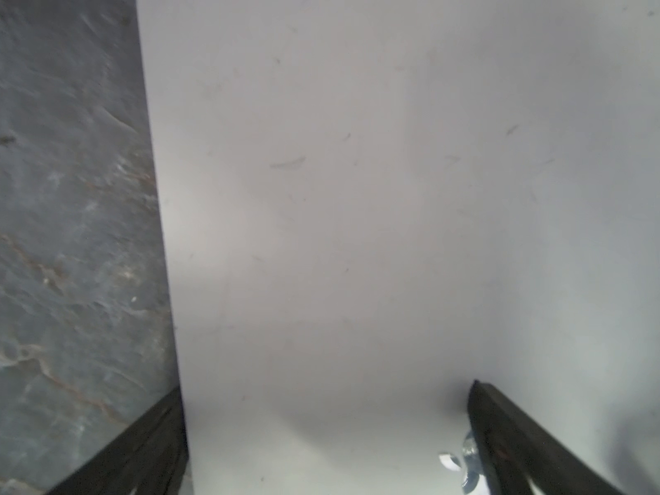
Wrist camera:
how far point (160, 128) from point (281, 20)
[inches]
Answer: 1.9
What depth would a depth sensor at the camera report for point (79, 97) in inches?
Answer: 3.2
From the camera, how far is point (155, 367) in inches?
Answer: 3.8
